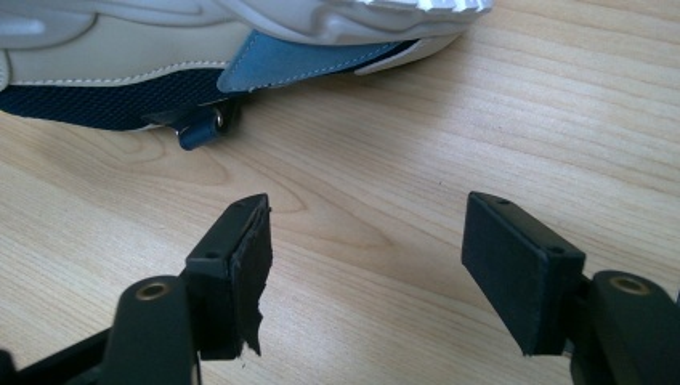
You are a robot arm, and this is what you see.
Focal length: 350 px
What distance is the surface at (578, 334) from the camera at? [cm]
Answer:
About 6.6 centimeters.
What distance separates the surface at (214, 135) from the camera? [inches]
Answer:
About 5.7 inches.
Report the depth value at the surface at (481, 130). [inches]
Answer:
About 5.8 inches.
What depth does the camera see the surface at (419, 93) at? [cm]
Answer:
About 15.5 centimeters.
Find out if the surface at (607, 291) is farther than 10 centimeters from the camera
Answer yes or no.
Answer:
No.
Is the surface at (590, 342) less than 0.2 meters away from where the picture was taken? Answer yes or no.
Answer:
Yes.
